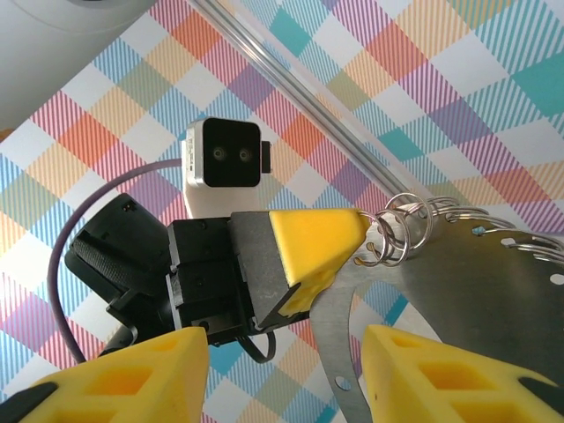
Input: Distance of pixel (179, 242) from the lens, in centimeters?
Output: Approx. 17.9 centimeters.
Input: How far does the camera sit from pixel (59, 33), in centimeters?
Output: Approx. 214.5 centimeters.
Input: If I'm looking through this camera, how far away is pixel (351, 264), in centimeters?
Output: Approx. 15.5 centimeters.
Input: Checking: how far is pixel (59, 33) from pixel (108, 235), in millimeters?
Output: Approx. 2557 millimeters.
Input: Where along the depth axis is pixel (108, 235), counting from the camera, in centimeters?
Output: Approx. 22.9 centimeters.
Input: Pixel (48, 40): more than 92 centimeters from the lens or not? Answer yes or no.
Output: Yes.
